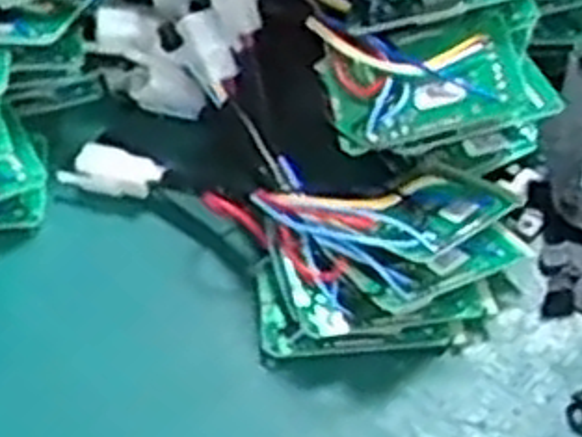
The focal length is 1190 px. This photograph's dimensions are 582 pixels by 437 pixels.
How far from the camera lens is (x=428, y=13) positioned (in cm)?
47.6

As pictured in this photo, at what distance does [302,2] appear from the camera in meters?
0.510

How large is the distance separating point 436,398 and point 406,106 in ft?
0.380

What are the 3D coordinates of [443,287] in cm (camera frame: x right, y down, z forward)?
(6.0, 2.7, 46.4)

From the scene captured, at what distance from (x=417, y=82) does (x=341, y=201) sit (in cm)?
5.6

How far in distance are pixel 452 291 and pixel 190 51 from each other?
0.506 ft

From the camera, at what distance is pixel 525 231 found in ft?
1.691

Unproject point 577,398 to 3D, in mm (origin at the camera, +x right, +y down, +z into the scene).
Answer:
(113, 71, 460)

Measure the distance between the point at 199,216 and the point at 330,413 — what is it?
10.4cm

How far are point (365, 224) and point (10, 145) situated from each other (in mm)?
151

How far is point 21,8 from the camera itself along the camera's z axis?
519 mm

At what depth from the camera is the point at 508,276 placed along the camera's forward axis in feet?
1.651

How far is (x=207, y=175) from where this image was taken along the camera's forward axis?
1.671ft

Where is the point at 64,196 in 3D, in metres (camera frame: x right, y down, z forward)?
(-0.097, -0.010, 0.521)

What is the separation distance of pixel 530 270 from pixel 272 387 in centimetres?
12.2

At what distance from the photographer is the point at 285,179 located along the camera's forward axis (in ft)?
1.621

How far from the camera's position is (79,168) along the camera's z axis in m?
0.515

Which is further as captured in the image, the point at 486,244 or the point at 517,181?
the point at 517,181

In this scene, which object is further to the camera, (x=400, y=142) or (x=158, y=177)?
(x=158, y=177)

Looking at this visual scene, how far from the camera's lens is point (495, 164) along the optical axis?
52.8cm
